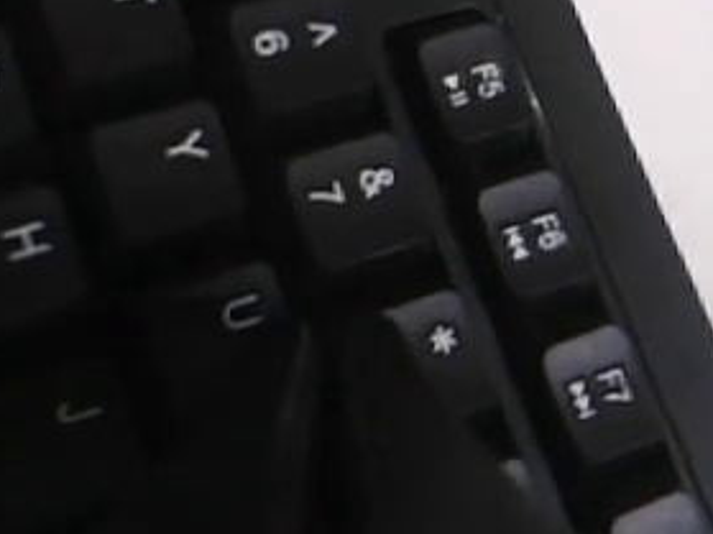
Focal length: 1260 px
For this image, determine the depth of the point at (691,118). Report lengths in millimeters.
About 187 millimeters

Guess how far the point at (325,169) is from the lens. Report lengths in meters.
About 0.140 meters

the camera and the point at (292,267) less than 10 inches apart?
Yes

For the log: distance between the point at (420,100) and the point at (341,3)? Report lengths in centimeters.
About 1.5 centimeters

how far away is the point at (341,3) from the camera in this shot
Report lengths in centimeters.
About 14.5 centimeters

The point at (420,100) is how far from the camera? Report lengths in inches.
About 5.8 inches

